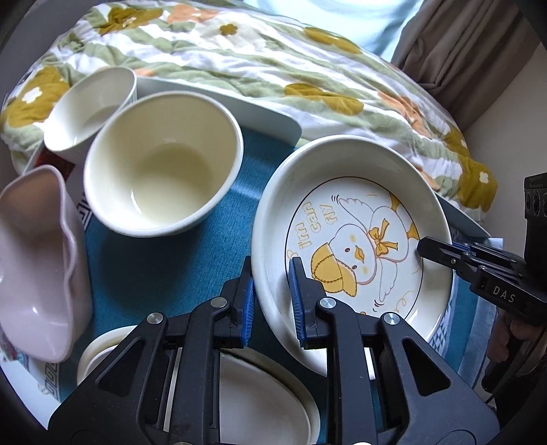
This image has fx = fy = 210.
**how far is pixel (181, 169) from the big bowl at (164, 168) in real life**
1.7 cm

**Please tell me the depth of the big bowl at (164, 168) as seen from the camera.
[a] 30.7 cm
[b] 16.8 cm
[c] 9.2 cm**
[b] 16.8 cm

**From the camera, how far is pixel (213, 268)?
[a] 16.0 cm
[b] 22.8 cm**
[a] 16.0 cm

